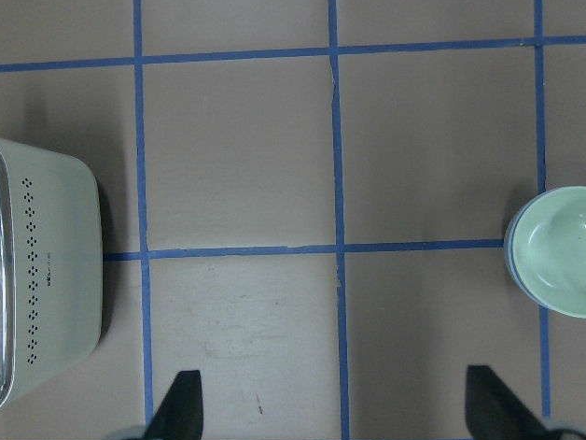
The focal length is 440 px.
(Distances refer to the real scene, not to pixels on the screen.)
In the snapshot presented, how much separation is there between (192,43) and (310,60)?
0.460 feet

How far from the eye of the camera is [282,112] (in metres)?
0.517

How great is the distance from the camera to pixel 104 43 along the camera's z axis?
523 mm

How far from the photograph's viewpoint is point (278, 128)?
20.40 inches

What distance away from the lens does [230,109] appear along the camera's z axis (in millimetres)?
520

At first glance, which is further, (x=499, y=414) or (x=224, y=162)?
(x=224, y=162)

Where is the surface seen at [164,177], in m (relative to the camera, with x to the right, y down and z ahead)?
(-0.155, -0.051, 0.531)

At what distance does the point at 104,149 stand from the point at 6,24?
0.620 ft

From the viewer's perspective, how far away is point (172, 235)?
535mm

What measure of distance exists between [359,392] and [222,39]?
453 millimetres

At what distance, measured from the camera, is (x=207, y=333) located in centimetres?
53.8

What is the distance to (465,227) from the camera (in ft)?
1.684

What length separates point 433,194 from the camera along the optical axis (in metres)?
0.512

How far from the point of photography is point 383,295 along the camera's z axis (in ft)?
1.716

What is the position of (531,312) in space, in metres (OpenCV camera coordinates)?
(0.285, 0.111, 0.515)

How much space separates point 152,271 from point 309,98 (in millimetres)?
282

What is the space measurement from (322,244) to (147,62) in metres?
0.300

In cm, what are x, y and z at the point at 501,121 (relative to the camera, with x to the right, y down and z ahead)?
(24.2, -11.4, 50.1)

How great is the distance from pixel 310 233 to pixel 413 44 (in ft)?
0.820

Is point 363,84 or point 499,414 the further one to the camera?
point 363,84
